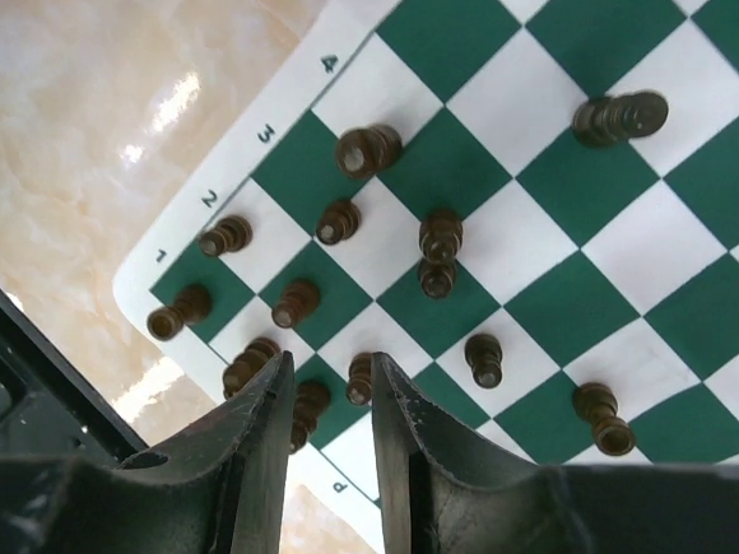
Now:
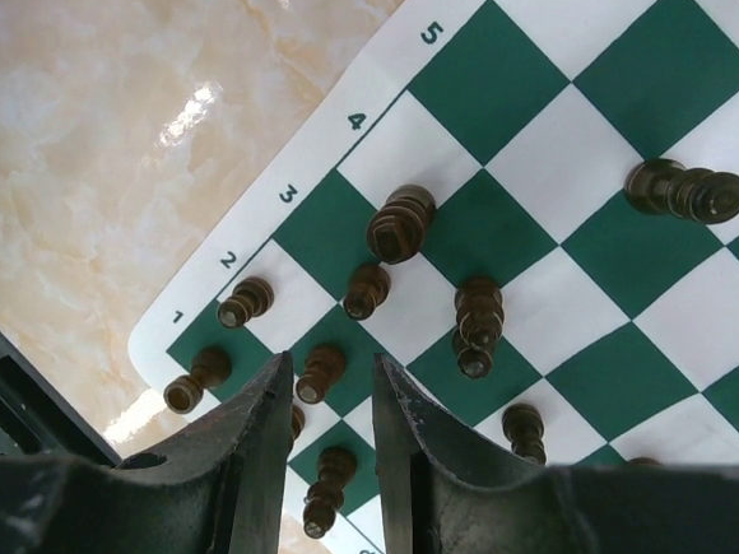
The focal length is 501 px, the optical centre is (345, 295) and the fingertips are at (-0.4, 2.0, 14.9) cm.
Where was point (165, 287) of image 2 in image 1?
[148, 226]
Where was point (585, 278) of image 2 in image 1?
[538, 209]
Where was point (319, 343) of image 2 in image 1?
[294, 278]
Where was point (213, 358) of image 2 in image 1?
[194, 293]
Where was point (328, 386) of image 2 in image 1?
[302, 315]
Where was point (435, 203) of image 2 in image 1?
[401, 140]
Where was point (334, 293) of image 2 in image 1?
[308, 229]
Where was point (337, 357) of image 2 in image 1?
[311, 289]
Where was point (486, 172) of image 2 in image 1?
[447, 110]
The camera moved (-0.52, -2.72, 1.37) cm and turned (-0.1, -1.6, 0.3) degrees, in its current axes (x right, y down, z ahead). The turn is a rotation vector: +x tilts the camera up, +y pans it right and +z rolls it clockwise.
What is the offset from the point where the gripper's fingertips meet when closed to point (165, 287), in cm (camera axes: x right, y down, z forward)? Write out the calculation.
Match in image 1: (148, 226)
Lens distortion: small
With the camera's turn undone = (148, 226) rotated by (0.1, 1.6, -0.3) degrees = (164, 227)
Parallax in y = 227 - 287 = -60 px
Pixels from centre = 227 - 295 = -68 px
Depth = (focal length × move down - pixels from centre × move ahead) / parallax = (501 × (-2.72) - (-68) × 1.37) / (-60) = (-1362.72 - (-93.16)) / (-60) = -1269.56 / (-60) = 21.2 cm
Right of the camera = (x - centre x) × depth / focal length = (165 - 345) × 21.2 / 501 = -7.6 cm
Down from the camera = (y - centre y) × depth / focal length = (287 - 295) × 21.2 / 501 = -0.3 cm
Offset = (right, down, depth) - fingertips = (-7.6, -0.3, 21.2) - (-0.4, 2.0, 14.9) = (-7.2, -2.3, 6.3) cm
Would the fingertips close on that exact spot? no
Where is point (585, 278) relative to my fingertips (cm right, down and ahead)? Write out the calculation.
Match in image 1: (538, 209)
Lens distortion: small
With the camera's turn undone = (538, 209) rotated by (0.1, 1.6, -0.3) degrees = (554, 206)
Parallax in y = 206 - 278 = -72 px
Pixels from centre = 206 - 295 = -89 px
Depth = (focal length × move down - pixels from centre × move ahead) / parallax = (501 × (-2.72) - (-89) × 1.37) / (-72) = (-1362.72 - (-121.93)) / (-72) = -1240.79 / (-72) = 17.2 cm
Right of the camera = (x - centre x) × depth / focal length = (585 - 345) × 17.2 / 501 = 8.2 cm
Down from the camera = (y - centre y) × depth / focal length = (278 - 295) × 17.2 / 501 = -0.6 cm
Offset = (right, down, depth) - fingertips = (8.2, -0.6, 17.2) - (-0.4, 2.0, 14.9) = (8.6, -2.6, 2.3) cm
Would the fingertips close on that exact spot? no
